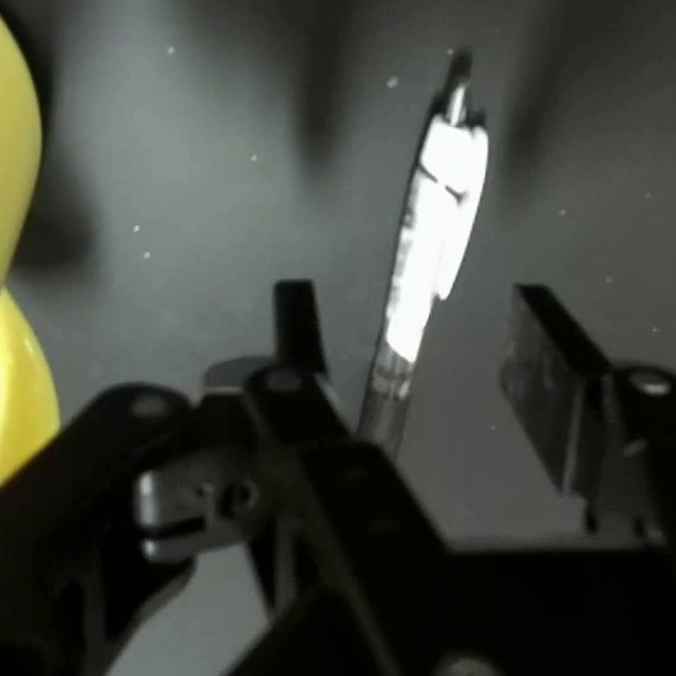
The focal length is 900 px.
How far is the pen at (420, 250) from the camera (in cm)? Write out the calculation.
Real size: about 1.6 cm
Opposite edges: (397, 245), (462, 260)
Apparent size = sqrt((462 - 397)^2 + (260 - 245)^2) = 67 px
Distance from the camera = focal length * real size / apparent size = 900 * 1.6 / 67 = 21.5 cm
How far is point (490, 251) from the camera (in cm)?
21.3
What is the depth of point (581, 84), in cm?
18.8
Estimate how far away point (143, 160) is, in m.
0.198
